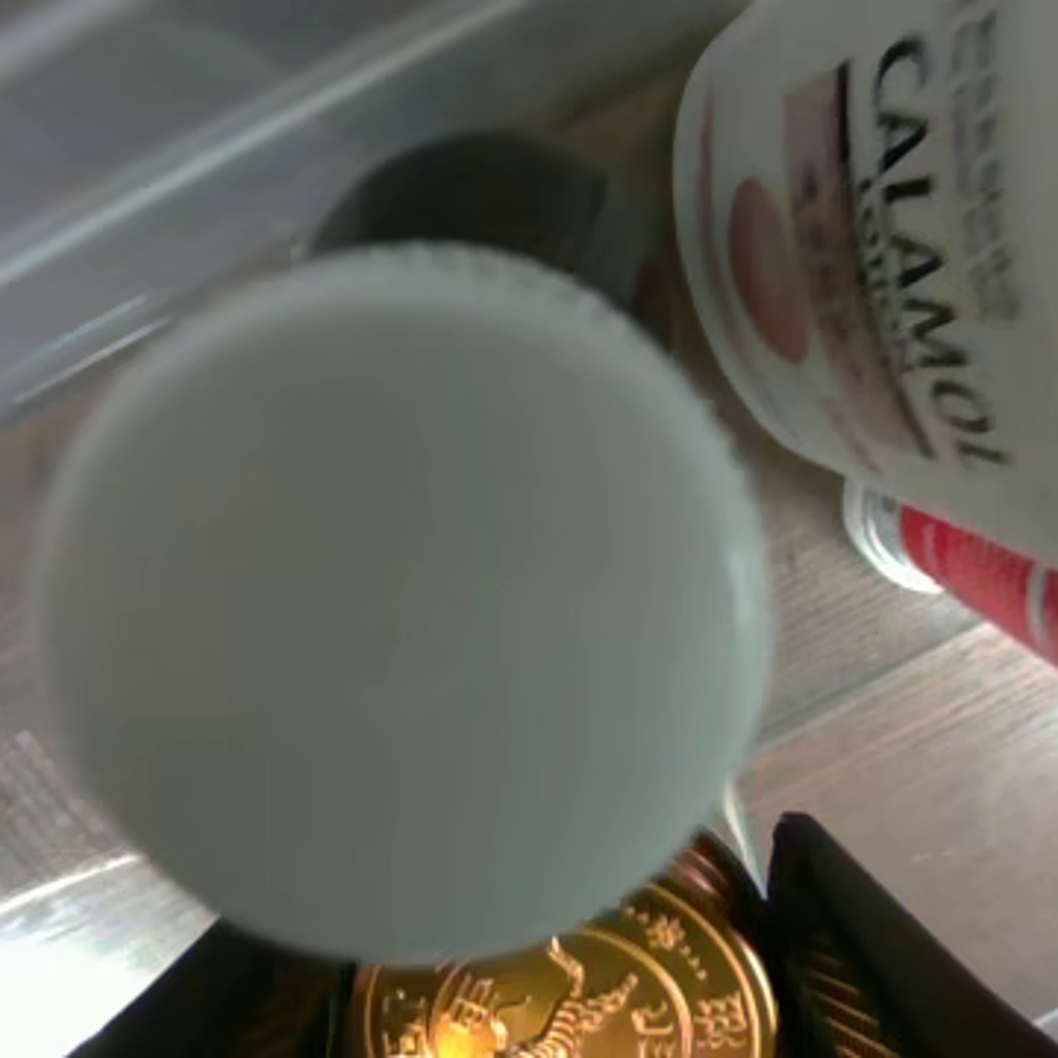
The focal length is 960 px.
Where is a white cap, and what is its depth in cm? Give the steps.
Pixel: (504, 571)
Endpoints: (360, 255), (443, 955)
Apparent span = √((443 - 360)² + (955 - 255)²) = 705 px
Physical span ≈ 3.3 cm
Depth = focal length · physical span / apparent span = 960 · 3.3 / 705 = 4.5 cm
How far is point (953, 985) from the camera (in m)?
0.06
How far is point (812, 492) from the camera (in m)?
0.16
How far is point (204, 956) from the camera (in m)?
0.07
